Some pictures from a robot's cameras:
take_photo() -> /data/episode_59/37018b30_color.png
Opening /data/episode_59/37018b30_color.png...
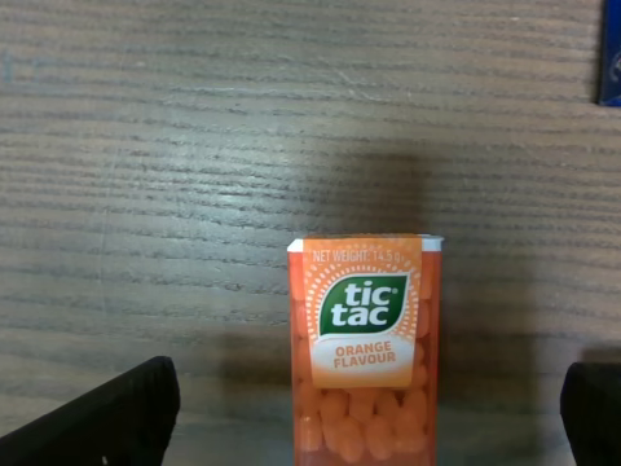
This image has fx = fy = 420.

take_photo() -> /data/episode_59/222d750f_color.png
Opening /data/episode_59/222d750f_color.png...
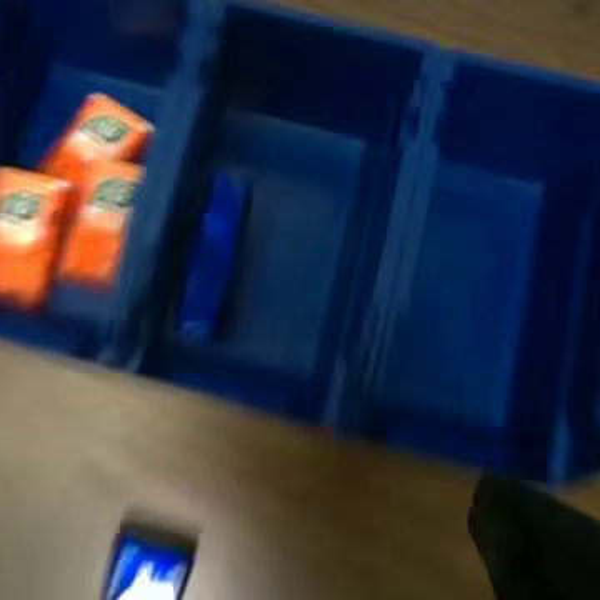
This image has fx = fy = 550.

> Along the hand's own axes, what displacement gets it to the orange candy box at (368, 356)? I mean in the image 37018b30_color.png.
1 mm right, then 3 mm up, then 8 mm forward
